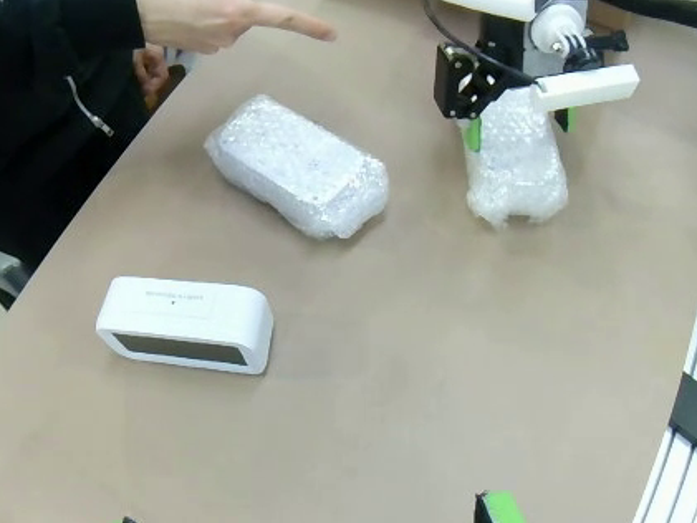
length the white clock located at column 182, row 321 please
Measure in cm.
=> 13.9 cm
